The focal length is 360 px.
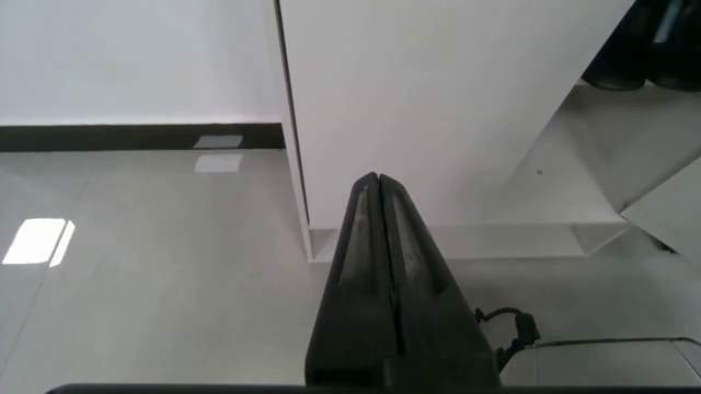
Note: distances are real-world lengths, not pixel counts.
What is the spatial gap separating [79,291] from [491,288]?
700mm

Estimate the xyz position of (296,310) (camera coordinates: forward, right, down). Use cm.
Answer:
(59.6, -8.6, 17.7)

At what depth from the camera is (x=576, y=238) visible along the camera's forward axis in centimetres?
66.3

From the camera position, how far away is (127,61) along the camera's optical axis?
0.606 metres

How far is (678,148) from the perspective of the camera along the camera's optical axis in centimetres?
46.8

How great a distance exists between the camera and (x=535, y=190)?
0.578 metres

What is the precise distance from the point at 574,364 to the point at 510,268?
6.92 inches

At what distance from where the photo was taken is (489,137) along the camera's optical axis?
413mm

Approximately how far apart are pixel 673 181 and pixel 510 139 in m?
0.255

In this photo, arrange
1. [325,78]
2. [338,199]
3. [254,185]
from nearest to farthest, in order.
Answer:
[325,78] → [338,199] → [254,185]

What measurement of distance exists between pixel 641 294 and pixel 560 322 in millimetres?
171

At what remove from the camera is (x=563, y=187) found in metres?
0.582

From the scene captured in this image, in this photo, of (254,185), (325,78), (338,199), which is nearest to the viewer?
(325,78)

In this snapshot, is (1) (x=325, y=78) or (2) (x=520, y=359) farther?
(2) (x=520, y=359)

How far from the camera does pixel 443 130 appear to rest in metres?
0.402

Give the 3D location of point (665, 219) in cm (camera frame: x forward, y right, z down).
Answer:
(51.1, 45.6, 2.3)

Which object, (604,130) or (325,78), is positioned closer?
(325,78)

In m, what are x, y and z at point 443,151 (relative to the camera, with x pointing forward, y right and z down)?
(0.433, 0.114, -0.063)

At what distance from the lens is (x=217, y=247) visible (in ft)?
2.105

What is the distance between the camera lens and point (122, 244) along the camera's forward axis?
0.637 meters

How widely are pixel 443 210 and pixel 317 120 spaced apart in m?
0.258

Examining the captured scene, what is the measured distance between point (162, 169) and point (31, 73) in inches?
10.19
